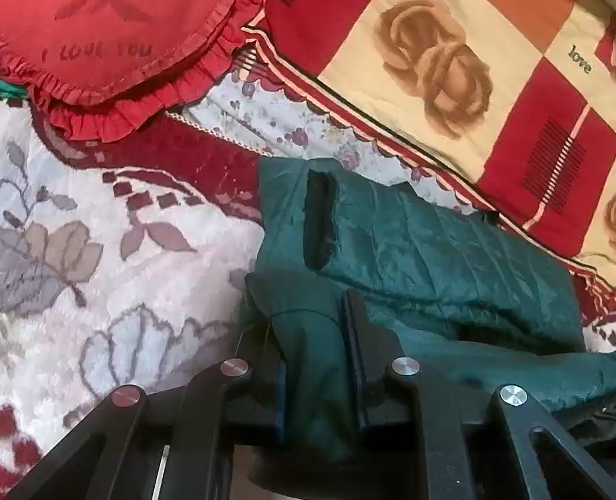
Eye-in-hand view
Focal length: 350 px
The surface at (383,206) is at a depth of 33 cm.
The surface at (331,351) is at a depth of 10 cm.
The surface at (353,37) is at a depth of 41 cm.
